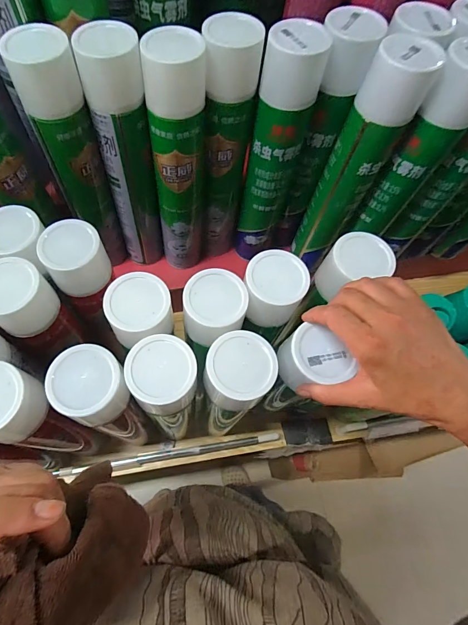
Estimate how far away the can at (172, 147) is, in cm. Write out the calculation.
Edge pixels: (174, 26), (174, 267)
Physical span ≈ 33.3 cm
Span in pixels = 267 - 26 = 241 px
Focal length ≈ 340 px
Depth = focal length × physical span / span in pixels = 340 × 33.3 / 241 = 47.0 cm
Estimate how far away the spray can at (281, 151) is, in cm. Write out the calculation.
Edge pixels: (303, 18), (255, 254)
Physical span ≈ 33.8 cm
Span in pixels = √((303 - 255)² + (254 - 18)²) = 241 px
Depth = focal length × physical span / span in pixels = 340 × 33.8 / 241 = 47.7 cm
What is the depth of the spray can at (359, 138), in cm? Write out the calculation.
Edge pixels: (424, 37), (308, 268)
Physical span ≈ 35.6 cm
Span in pixels = √((424 - 308)² + (268 - 37)²) = 258 px
Depth = focal length × physical span / span in pixels = 340 × 35.6 / 258 = 46.9 cm
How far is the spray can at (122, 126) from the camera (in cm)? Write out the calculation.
Edge pixels: (97, 19), (158, 261)
Physical span ≈ 34.2 cm
Span in pixels = √((158 - 97)² + (261 - 19)²) = 250 px
Depth = focal length × physical span / span in pixels = 340 × 34.2 / 250 = 46.5 cm
